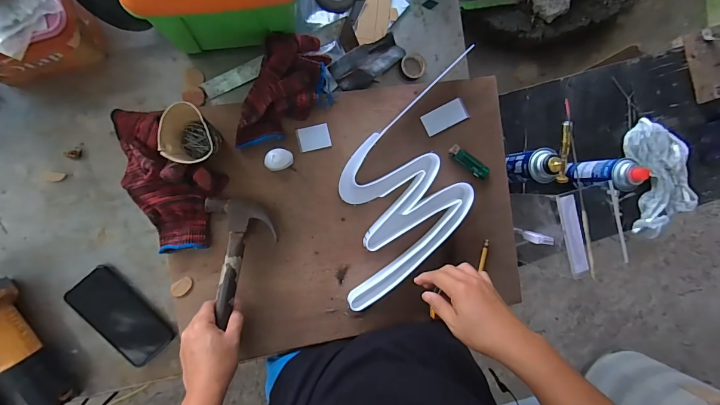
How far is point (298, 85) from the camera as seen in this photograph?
567 millimetres

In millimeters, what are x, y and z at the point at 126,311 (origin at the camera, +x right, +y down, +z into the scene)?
(-385, 180, 595)

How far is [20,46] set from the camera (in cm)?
44.8

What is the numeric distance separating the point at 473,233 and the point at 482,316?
8.89 inches

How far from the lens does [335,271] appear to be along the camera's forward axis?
619mm

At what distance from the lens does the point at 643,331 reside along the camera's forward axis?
5.146 ft

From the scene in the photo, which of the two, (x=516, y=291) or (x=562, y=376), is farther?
(x=516, y=291)

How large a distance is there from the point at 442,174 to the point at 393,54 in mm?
225

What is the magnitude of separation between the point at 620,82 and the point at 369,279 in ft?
2.625

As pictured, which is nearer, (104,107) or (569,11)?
(104,107)

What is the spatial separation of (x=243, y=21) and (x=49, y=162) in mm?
376

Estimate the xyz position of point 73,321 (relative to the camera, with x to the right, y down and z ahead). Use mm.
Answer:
(-456, 189, 573)

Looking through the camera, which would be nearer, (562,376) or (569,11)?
(562,376)

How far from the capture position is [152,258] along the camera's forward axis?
0.583 meters

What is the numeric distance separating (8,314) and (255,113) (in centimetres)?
46.4

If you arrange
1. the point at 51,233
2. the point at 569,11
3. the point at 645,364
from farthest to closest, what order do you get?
the point at 645,364 > the point at 569,11 > the point at 51,233

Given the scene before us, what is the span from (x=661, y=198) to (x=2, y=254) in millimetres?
1333

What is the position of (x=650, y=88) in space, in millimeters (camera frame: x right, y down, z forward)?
(728, -285, 902)

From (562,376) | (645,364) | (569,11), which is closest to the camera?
(562,376)

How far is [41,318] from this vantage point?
1.850 ft

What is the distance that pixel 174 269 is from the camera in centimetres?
58.2

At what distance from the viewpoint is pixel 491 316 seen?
1.437ft

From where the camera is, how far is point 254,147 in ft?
1.937
